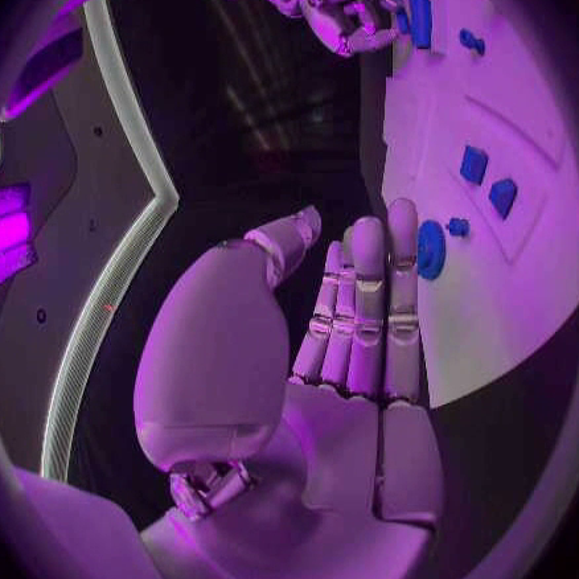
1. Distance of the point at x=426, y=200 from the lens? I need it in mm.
189
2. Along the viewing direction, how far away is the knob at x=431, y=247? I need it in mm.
174
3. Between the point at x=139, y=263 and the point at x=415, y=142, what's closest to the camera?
point at x=415, y=142
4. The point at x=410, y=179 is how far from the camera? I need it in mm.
225
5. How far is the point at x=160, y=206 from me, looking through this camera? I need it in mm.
1541
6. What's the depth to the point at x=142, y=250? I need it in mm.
1422
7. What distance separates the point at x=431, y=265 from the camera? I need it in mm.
177
